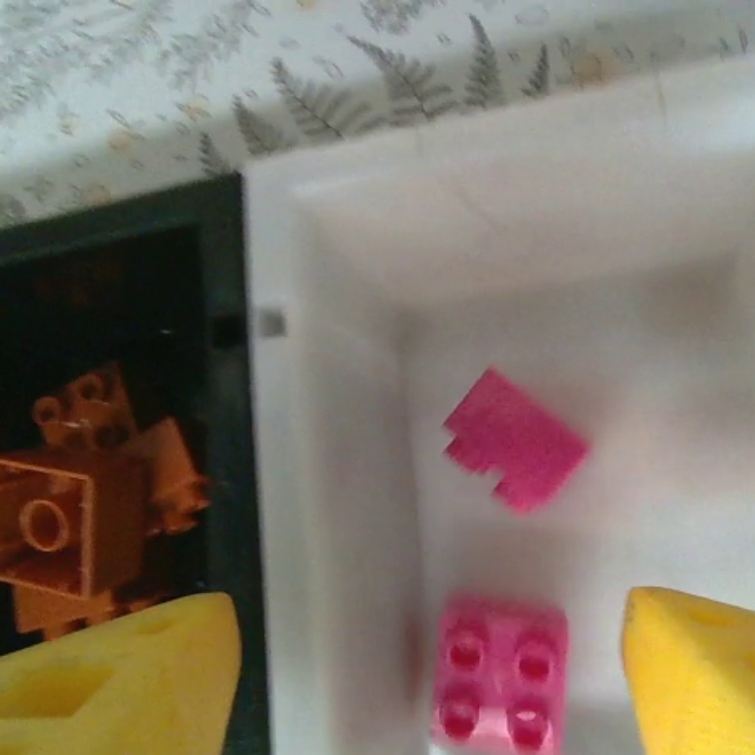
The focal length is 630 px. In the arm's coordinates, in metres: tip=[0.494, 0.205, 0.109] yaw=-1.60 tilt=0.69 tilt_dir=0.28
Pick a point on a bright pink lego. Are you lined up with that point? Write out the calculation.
Bright pink lego: at (502, 432)
Where the gripper would land if lowered vertically: (504, 572)
Offset right in the picture ≈ 0.005 m
Offset up in the picture ≈ 0.036 m
Picture right, in the arm's axes = (cos(yaw), sin(yaw)) = (cos(-1.60), sin(-1.60)) = (-0.029, -1.000)
Picture up, in the arm's axes = (-sin(yaw), cos(yaw)) = (1.000, -0.029)
Move = offset right × picture right + offset up × picture up = 0.005 × (-0.029, -1.000) + 0.036 × (1.000, -0.029) = (0.036, -0.006) m
Target = tip + move = (0.494, 0.205) + (0.036, -0.006) = (0.530, 0.199) m
Length of the move = √(0.036² + (-0.006)²) = 0.036 m
Lined up (within 0.02 m)? 0.036 ≥ 0.02, so no
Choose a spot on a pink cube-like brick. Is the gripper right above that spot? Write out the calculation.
Pink cube-like brick: at (502, 656)
Where the gripper would land if lowered vertically: (504, 572)
Offset right in the picture ≈ 0.002 m
Offset up in the picture ≈ -0.016 m
Picture right, in the arm's axes = (cos(yaw), sin(yaw)) = (cos(-1.60), sin(-1.60)) = (-0.029, -1.000)
Picture up, in the arm's axes = (-sin(yaw), cos(yaw)) = (1.000, -0.029)
Move = offset right × picture right + offset up × picture up = 0.002 × (-0.029, -1.000) + (-0.016) × (1.000, -0.029) = (-0.016, -0.002) m
Target = tip + move = (0.494, 0.205) + (-0.016, -0.002) = (0.478, 0.203) m
Length of the move = √((-0.016)² + (-0.002)²) = 0.016 m
Lined up (within 0.02 m)? 0.016 < 0.02, so yes
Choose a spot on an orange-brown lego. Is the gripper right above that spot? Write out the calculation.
Orange-brown lego: at (63, 512)
Where the gripper would land if lowered vertically: (504, 572)
Offset right in the picture ≈ -0.102 m
Offset up in the picture ≈ 0.019 m
Picture right, in the arm's axes = (cos(yaw), sin(yaw)) = (cos(-1.60), sin(-1.60)) = (-0.029, -1.000)
Picture up, in the arm's axes = (-sin(yaw), cos(yaw)) = (1.000, -0.029)
Move = offset right × picture right + offset up × picture up = -0.102 × (-0.029, -1.000) + 0.019 × (1.000, -0.029) = (0.022, 0.101) m
Target = tip + move = (0.494, 0.205) + (0.022, 0.101) = (0.516, 0.306) m
Length of the move = √(0.022² + 0.101²) = 0.103 m
Lined up (within 0.02 m)? 0.103 ≥ 0.02, so no
